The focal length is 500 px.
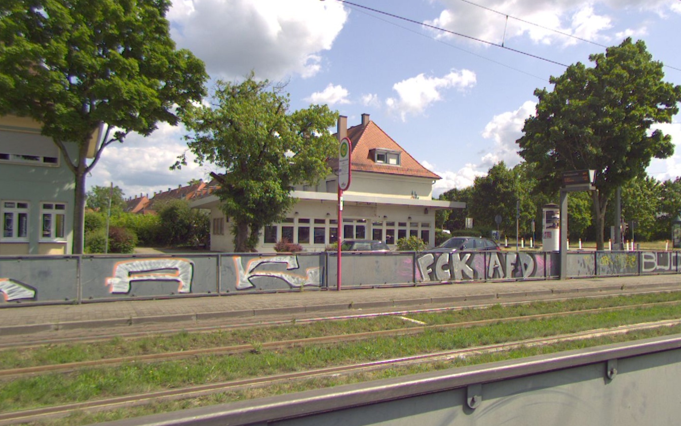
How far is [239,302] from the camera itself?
9473 mm

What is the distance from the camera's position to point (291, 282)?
1147 cm

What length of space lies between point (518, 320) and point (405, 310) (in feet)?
6.99

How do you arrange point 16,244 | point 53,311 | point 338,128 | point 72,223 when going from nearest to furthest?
point 53,311
point 72,223
point 16,244
point 338,128

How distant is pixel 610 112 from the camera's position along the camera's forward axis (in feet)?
93.4

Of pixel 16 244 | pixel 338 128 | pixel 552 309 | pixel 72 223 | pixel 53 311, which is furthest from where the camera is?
pixel 338 128

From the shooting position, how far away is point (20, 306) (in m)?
8.96

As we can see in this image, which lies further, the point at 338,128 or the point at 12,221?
the point at 338,128

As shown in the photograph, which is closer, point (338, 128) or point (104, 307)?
point (104, 307)

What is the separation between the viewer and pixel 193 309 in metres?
8.76

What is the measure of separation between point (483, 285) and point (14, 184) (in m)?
20.4

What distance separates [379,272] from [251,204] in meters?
11.7

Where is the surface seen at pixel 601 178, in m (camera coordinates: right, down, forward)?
(16.67, -2.11, 31.22)

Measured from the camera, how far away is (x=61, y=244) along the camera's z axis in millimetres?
22916

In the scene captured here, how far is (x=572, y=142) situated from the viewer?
31.0 m

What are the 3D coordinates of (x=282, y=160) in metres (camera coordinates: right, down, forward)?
(-2.77, -2.44, 24.11)

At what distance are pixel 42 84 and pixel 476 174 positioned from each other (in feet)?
154

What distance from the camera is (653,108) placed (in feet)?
98.0

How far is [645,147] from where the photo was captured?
1175 inches

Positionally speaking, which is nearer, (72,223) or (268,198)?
(72,223)

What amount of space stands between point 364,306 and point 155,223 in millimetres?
32974

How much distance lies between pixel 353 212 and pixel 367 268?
1952 centimetres

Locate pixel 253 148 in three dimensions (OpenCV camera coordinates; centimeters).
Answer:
(-445, -315, 2589)
